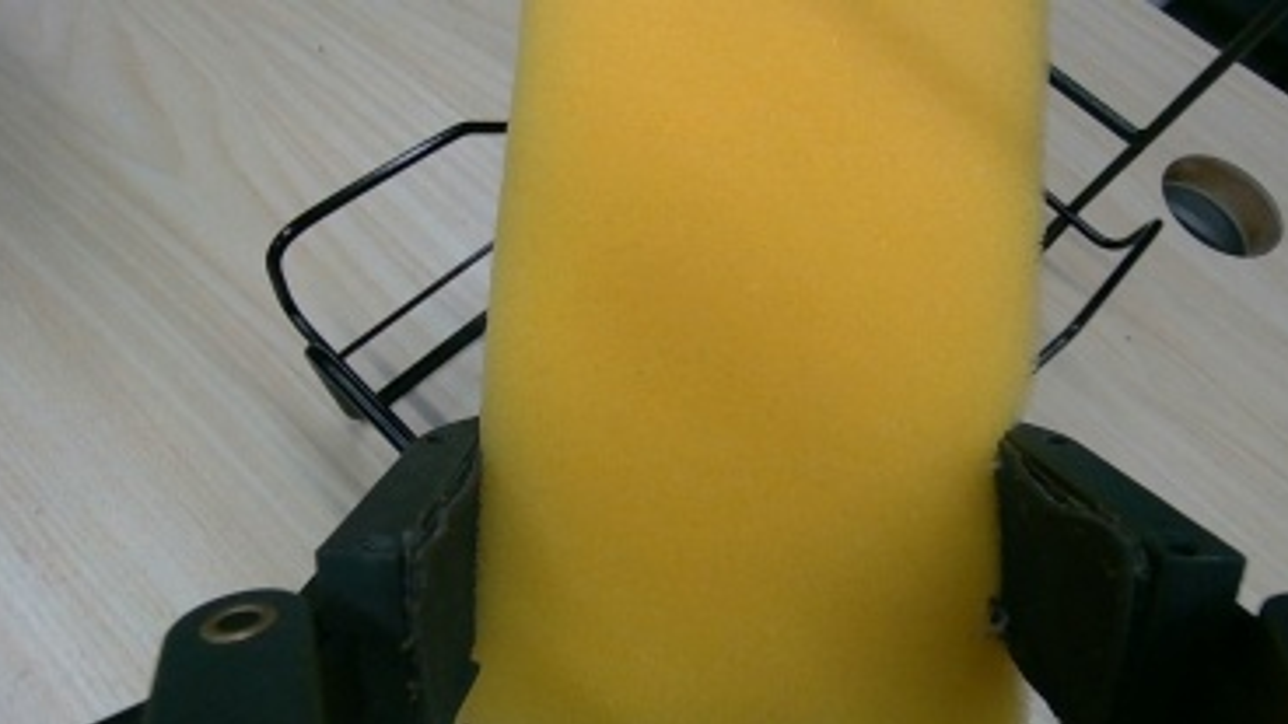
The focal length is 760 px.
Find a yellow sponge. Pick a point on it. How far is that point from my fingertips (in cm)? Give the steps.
Where the fingertips would meet: pixel (727, 463), depth ≈ 11.2 cm
Yellow sponge: pixel (768, 257), depth ≈ 9.4 cm
Ahead = object depth − fingertip depth = 9.4 − 11.2 = -1.8 cm
Right of the fingertips ≈ 0.4 cm
Down from the fingertips ≈ -2.6 cm
Total distance = √(ahead² + right² + down²) = √((-1.8)² + 0.4² + (-2.6)²) = 3.2 cm
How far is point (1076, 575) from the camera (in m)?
0.08
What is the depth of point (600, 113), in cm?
9.5
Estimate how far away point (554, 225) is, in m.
0.09
